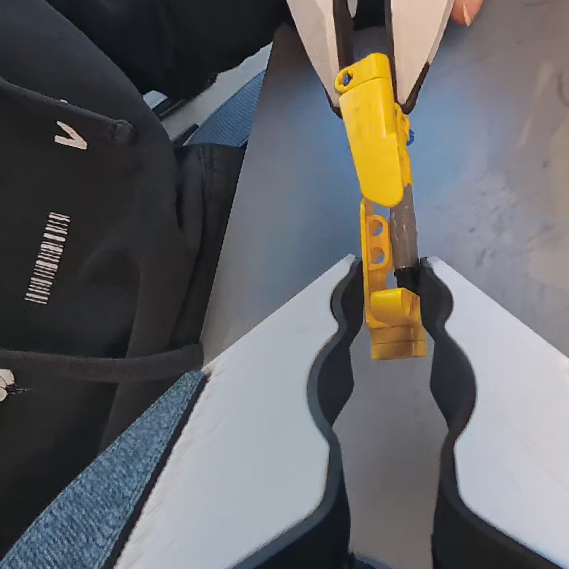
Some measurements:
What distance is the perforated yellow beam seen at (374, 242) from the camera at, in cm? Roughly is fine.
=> 14 cm.
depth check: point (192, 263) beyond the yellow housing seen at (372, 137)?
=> Yes.
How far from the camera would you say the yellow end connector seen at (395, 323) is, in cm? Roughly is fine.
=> 13 cm.
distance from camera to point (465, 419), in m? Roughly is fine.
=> 0.09 m.
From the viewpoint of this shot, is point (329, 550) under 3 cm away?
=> No.
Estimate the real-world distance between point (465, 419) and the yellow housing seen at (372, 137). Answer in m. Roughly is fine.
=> 0.08 m.
